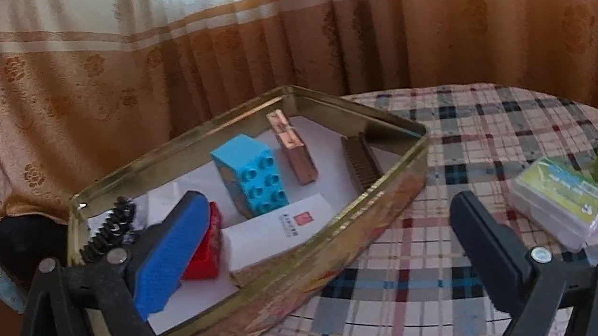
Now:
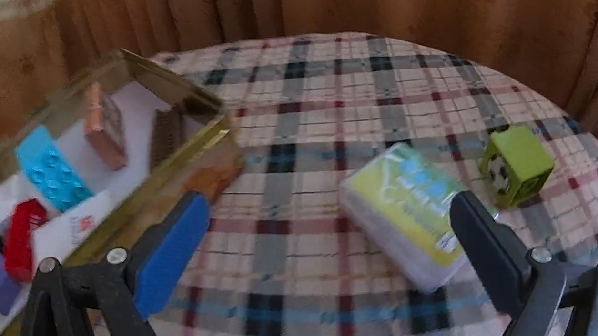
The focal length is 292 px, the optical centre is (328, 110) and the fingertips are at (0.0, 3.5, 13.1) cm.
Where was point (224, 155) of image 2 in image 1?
[421, 169]
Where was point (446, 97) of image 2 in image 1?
[562, 128]
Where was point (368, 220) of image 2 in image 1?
[535, 202]
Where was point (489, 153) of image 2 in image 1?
out of view
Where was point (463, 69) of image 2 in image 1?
[570, 107]
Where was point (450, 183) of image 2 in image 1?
[581, 176]
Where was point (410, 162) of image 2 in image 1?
[553, 165]
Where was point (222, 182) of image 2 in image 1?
[414, 192]
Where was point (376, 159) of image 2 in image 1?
[531, 166]
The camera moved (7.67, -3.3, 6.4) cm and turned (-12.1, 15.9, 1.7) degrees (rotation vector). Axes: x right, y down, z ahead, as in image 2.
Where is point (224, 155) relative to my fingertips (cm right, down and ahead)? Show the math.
In image 1: (421, 169)
Lens distortion: too large to triangulate
Depth by eye: about 17.4 cm
Right of the camera: about -6.6 cm
Down from the camera: about 2.8 cm
Offset = (right, down, depth) - fingertips = (-6.6, 2.8, 17.4) - (0.0, 3.5, 13.1) = (-6.6, -0.7, 4.3) cm
Between the fingers? no
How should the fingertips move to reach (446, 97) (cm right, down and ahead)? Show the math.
In image 1: (562, 128)
Lens distortion: too large to triangulate
Depth by eye: about 23.2 cm
Right of the camera: about 10.0 cm
Down from the camera: about -1.1 cm
Offset = (right, down, depth) - fingertips = (10.0, -1.1, 23.2) - (0.0, 3.5, 13.1) = (10.0, -4.6, 10.1) cm
Between the fingers? no
